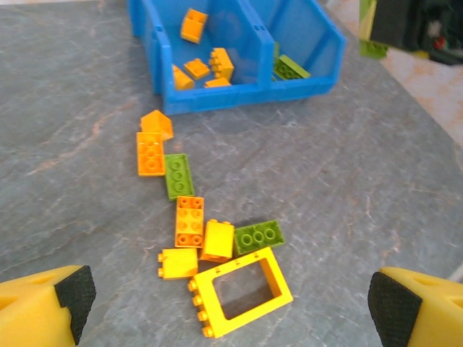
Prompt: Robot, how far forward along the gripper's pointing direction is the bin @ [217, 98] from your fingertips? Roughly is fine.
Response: About 14 inches, forward only.

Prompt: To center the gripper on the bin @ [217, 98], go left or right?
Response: It's left for the bin @ [217, 98].

